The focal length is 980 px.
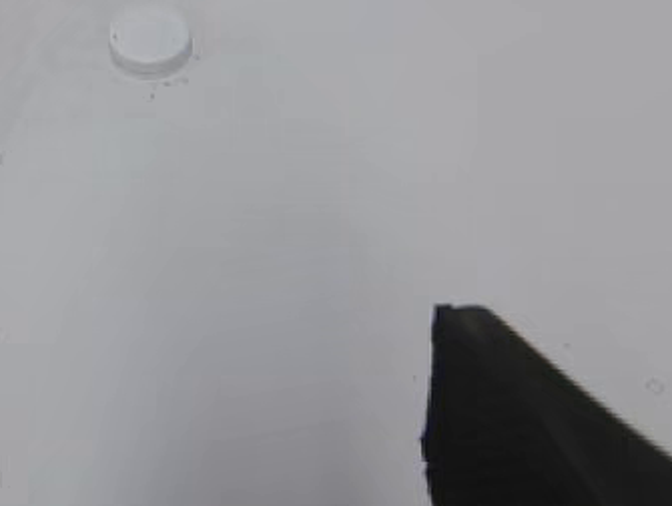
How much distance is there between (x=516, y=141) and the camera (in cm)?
44.7

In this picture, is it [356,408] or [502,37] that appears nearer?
[356,408]

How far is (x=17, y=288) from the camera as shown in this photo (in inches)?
14.74

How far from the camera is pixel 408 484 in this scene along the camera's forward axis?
0.358 m

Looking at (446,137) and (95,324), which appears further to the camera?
(446,137)

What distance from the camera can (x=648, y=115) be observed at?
466mm

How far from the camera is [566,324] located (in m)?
0.401

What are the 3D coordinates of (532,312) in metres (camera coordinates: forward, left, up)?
(0.402, -0.076, -0.023)

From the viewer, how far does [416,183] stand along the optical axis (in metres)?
0.427

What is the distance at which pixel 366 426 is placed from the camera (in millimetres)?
366

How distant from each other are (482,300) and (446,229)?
0.034 meters

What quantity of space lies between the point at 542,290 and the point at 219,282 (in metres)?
0.129

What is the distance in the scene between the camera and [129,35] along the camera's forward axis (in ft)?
1.459

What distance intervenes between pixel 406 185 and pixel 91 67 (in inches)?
6.00

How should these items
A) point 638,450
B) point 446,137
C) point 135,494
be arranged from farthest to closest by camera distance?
point 446,137
point 135,494
point 638,450

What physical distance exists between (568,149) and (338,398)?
0.162 metres

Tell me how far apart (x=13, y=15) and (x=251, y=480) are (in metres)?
0.247

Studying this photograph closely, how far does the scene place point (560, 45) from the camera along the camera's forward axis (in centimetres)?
48.3

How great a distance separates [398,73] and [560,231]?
10.4 cm

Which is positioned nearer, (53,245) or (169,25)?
(53,245)

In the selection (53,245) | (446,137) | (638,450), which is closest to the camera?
(638,450)

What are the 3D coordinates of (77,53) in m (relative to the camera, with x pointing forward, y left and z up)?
(0.440, 0.119, 0.092)

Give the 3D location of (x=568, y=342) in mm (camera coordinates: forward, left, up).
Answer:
(397, -89, -34)
